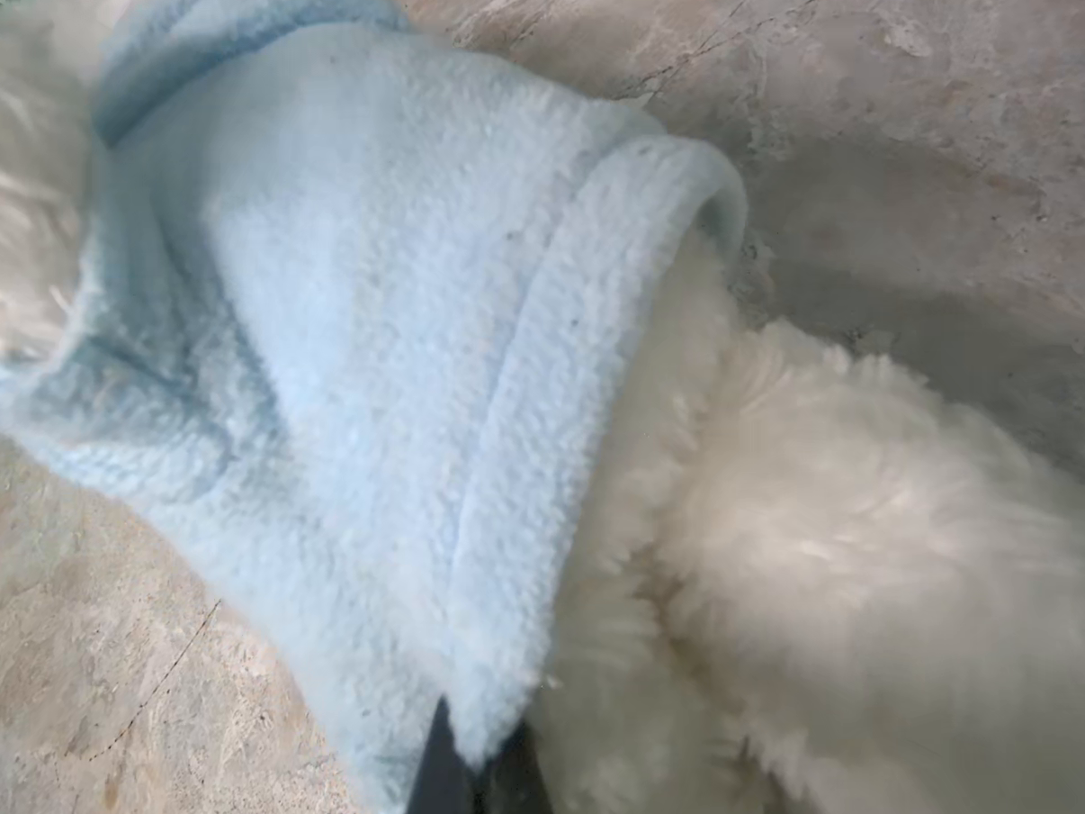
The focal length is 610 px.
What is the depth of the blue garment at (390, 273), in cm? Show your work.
Physical size ~ 9.1 cm
Edges: (188, 559), (531, 74)
Size in the image = sqrt((531 - 188)**2 + (559 - 74)**2) = 594 px
Distance = focal length * physical size / size in the image = 610 * 9.1 / 594 = 9.3 cm
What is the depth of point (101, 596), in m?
0.30
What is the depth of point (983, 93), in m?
0.16
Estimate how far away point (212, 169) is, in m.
0.10
